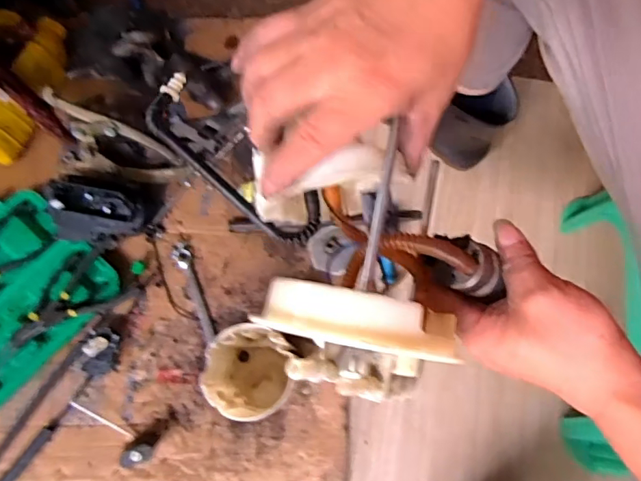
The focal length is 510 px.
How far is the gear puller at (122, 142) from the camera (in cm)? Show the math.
Opposite edges: (52, 108), (184, 167)
Physical span ~ 20.0 cm
Span in pixels = sqrt((184 - 52)**2 + (167 - 108)**2) = 145 px
Depth = focal length * physical span / span in pixels = 510 * 20.0 / 145 = 70.3 cm
